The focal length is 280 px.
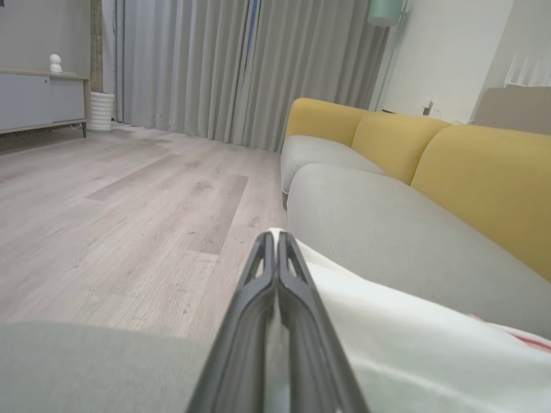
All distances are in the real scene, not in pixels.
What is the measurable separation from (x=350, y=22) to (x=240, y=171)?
2153 millimetres

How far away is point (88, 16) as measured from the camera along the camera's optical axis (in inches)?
95.85

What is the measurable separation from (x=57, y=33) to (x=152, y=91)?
3.646ft

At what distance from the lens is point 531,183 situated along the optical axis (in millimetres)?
791

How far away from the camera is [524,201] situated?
79.6 cm

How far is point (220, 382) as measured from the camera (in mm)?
52

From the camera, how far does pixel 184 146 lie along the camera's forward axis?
2.793 metres

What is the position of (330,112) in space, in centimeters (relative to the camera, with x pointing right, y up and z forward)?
(48.8, 83.4, 251.7)

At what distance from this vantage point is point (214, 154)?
2711 mm

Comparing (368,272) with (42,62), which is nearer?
(368,272)

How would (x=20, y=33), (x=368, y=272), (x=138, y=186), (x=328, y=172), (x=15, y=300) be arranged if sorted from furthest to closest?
(x=20, y=33)
(x=138, y=186)
(x=328, y=172)
(x=15, y=300)
(x=368, y=272)

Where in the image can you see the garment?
[422,355]

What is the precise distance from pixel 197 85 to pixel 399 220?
3.147m

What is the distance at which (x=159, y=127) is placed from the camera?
341.1 centimetres

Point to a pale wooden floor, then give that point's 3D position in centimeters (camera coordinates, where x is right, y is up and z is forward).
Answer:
(78, 201), at (-92.1, 2.3, 128.7)

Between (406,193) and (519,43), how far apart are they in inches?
45.00

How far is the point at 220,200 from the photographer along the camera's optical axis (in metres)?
1.644

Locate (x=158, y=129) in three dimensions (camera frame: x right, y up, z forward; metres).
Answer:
(-1.395, 0.915, 3.364)

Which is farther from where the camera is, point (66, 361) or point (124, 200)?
point (124, 200)
